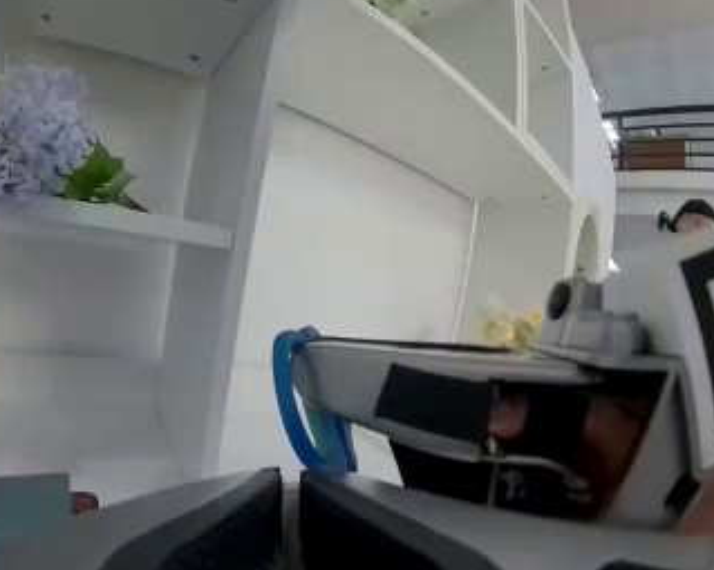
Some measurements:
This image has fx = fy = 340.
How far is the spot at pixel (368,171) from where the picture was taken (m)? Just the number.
0.639
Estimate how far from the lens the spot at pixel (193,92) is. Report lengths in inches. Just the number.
15.9
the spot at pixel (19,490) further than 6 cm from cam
yes
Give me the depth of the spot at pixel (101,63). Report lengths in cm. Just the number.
31.6
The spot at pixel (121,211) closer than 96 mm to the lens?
no
